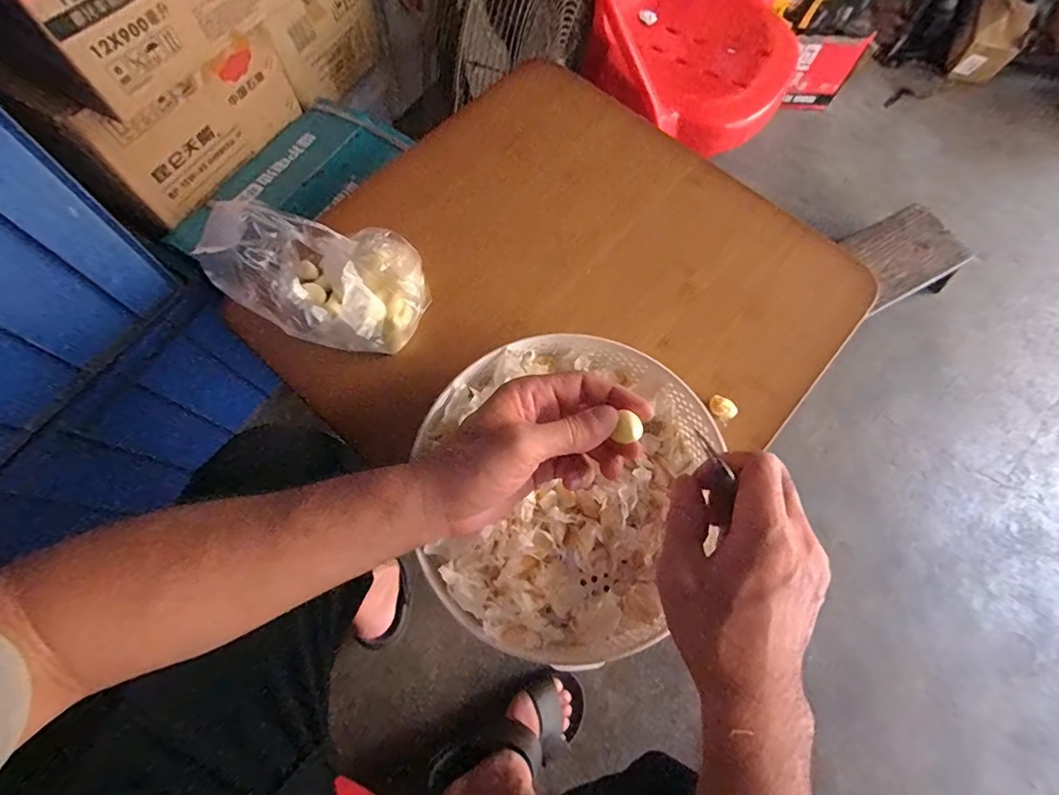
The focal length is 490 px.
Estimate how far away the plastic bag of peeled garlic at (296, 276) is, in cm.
42.5
